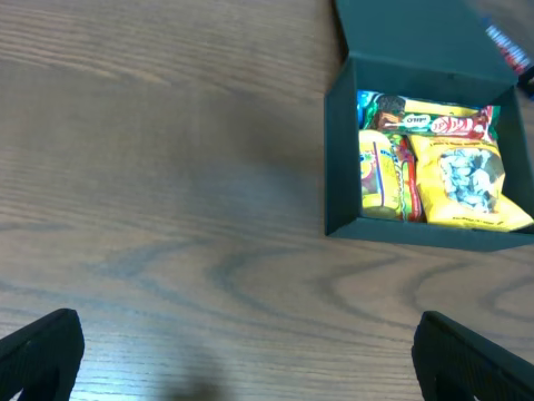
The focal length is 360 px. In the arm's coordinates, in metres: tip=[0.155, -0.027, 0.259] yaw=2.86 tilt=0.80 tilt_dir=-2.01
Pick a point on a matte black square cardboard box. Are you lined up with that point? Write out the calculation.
Matte black square cardboard box: pixel (424, 55)
Where the gripper would land if it went straight down: (198, 325)
Error right in the image ~ 0.244 m
Error up in the image ~ 0.300 m
Image right, in the arm's axes = (cos(yaw), sin(yaw)) = (cos(2.86), sin(2.86)) = (-0.961, 0.278)
Image up, in the arm's axes = (-sin(yaw), cos(yaw)) = (-0.278, -0.961)
Move = error right * image right + error up * image up = 0.244 * (-0.961, 0.278) + 0.300 * (-0.278, -0.961) = (-0.318, -0.220) m
Target = tip + move = (0.155, -0.027) + (-0.318, -0.220) = (-0.163, -0.247) m
Length of the move = sqrt((-0.318)**2 + (-0.220)**2) = 0.387 m
Lined up (within 0.02 m)? 0.387 >= 0.02, so no
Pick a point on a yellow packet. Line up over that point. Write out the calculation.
Yellow packet: pixel (458, 166)
Where the gripper would land if it went straight down: (198, 325)
Error right in the image ~ 0.264 m
Error up in the image ~ 0.161 m
Image right, in the arm's axes = (cos(yaw), sin(yaw)) = (cos(2.86), sin(2.86)) = (-0.961, 0.278)
Image up, in the arm's axes = (-sin(yaw), cos(yaw)) = (-0.278, -0.961)
Move = error right * image right + error up * image up = 0.264 * (-0.961, 0.278) + 0.161 * (-0.278, -0.961) = (-0.298, -0.081) m
Target = tip + move = (0.155, -0.027) + (-0.298, -0.081) = (-0.143, -0.108) m
Length of the move = sqrt((-0.298)**2 + (-0.081)**2) = 0.309 m
Lined up before moving (within 0.02 m)? 0.309 >= 0.02, so no
